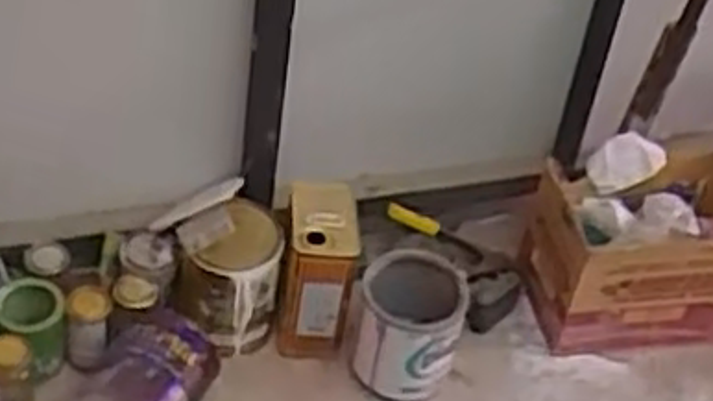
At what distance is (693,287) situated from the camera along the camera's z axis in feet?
6.545

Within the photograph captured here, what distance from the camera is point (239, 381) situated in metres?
1.948

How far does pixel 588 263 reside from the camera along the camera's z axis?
1.898 m

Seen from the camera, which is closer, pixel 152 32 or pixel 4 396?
pixel 152 32

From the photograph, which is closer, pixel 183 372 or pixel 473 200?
pixel 183 372

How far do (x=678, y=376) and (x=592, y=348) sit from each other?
0.524 ft

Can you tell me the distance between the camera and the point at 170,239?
1.917 m

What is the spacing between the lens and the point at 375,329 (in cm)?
190.1

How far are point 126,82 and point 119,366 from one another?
1.738 ft

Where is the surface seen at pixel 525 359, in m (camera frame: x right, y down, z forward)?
(0.283, 0.266, 2.061)

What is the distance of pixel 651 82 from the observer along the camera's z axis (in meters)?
1.967

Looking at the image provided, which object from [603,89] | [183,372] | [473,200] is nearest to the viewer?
[183,372]

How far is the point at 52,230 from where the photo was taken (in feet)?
6.360

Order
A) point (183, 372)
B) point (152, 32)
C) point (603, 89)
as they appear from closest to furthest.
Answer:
point (152, 32), point (183, 372), point (603, 89)

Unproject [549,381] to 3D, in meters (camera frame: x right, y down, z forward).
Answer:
(0.317, 0.298, 2.028)

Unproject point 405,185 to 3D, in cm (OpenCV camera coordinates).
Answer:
(8.7, -2.7, 216.4)

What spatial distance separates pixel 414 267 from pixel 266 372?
0.986ft

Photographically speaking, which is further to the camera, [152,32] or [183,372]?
[183,372]

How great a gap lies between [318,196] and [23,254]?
49.3 cm

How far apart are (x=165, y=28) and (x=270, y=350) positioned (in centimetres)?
81.6

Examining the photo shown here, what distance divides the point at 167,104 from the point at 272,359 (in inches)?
23.85

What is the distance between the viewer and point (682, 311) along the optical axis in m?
2.035

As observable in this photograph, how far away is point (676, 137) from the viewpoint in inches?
91.62
